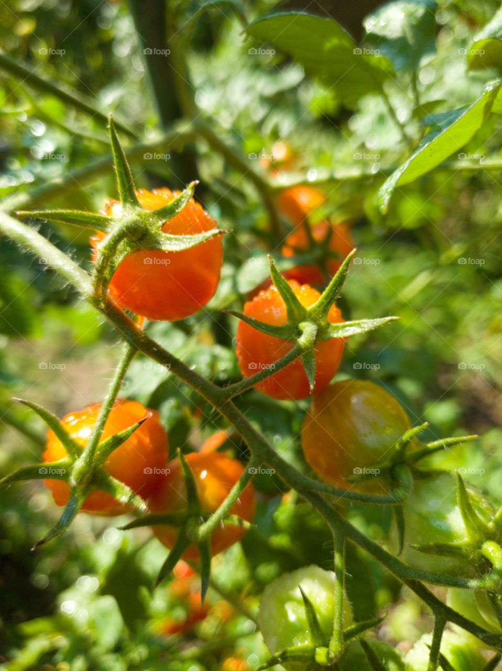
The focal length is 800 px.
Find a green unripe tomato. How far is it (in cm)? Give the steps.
Location: (437, 525)
Edge pixels: (437, 474), (439, 572)
Size in pixels = sqrt((439 - 437)^2 + (572 - 474)^2) = 98 px
Real size ≈ 1.7 cm
Depth = focal length * real size / size in pixels = 800 * 1.7 / 98 = 13.9 cm
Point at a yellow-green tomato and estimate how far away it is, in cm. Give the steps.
Location: (352, 432)
Edge pixels: (331, 483), (371, 382)
Size in pixels = sqrt((371 - 331)^2 + (483 - 382)^2) = 109 px
Real size ≈ 2.1 cm
Depth = focal length * real size / size in pixels = 800 * 2.1 / 109 = 15.4 cm
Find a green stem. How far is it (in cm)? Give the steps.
Location: (102, 417)
Edge pixels: (78, 482), (130, 345)
Size in pixels = sqrt((130 - 78)^2 + (482 - 345)^2) = 147 px
Real size ≈ 2.3 cm
Depth = focal length * real size / size in pixels = 800 * 2.3 / 147 = 12.5 cm
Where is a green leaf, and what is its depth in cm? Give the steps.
Location: (323, 52)
Edge pixels: (262, 18), (382, 84)
Size in pixels = sqrt((382 - 262)^2 + (84 - 18)^2) = 137 px
Real size ≈ 2.9 cm
Depth = focal length * real size / size in pixels = 800 * 2.9 / 137 = 16.9 cm
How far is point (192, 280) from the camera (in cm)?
14.3
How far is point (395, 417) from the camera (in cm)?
15.2
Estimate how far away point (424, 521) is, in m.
0.137
